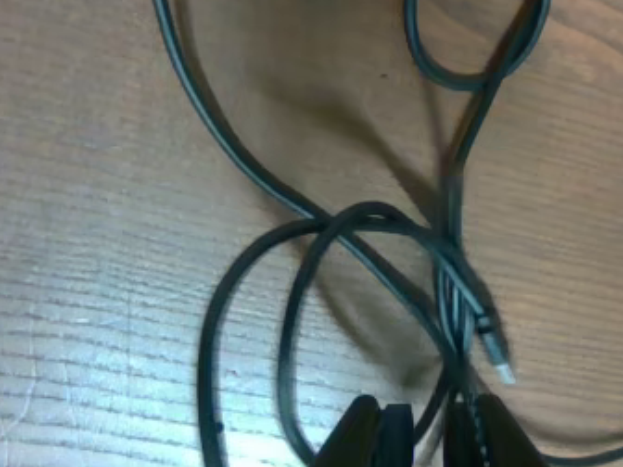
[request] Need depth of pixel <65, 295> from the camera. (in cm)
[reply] 22.1 centimetres
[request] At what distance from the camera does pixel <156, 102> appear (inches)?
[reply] 8.5 inches
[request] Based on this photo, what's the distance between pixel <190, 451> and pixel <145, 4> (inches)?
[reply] 6.2 inches
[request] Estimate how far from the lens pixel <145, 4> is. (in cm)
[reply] 21.2 centimetres
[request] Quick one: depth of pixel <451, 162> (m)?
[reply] 0.228 metres
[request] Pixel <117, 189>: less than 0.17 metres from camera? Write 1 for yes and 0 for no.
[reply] 0
